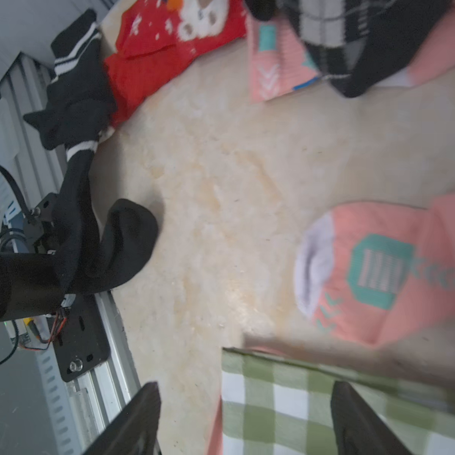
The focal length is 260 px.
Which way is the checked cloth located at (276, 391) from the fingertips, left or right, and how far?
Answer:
right by 2.1 centimetres
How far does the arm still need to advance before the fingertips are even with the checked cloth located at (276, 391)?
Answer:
6.2 centimetres
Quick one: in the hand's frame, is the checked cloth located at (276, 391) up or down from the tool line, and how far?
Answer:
down by 9.0 centimetres
